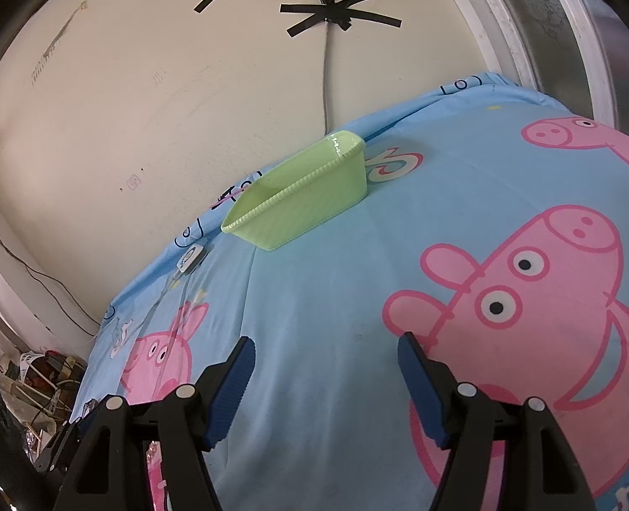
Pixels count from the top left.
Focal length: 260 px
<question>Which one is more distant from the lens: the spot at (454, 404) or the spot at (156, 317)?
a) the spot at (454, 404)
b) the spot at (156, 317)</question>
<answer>b) the spot at (156, 317)</answer>
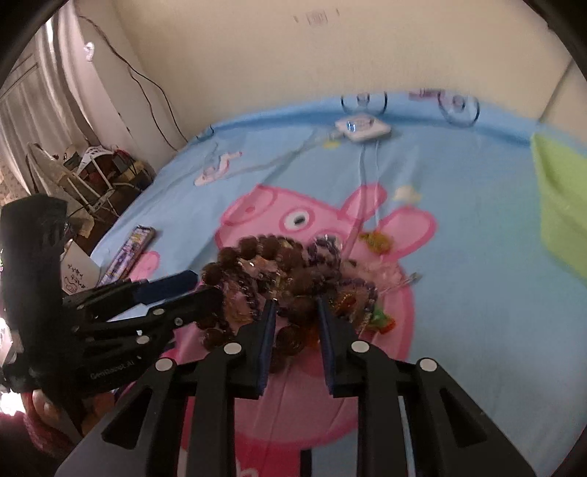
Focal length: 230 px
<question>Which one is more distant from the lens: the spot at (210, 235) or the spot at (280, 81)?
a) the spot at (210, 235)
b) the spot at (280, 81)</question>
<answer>b) the spot at (280, 81)</answer>
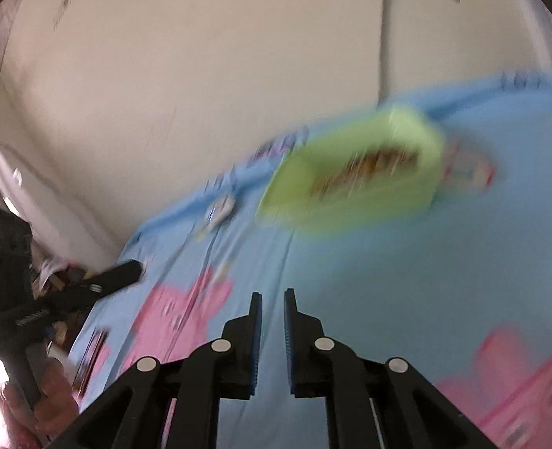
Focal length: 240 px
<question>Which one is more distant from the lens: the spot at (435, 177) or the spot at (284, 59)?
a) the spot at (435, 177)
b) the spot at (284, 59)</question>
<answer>b) the spot at (284, 59)</answer>
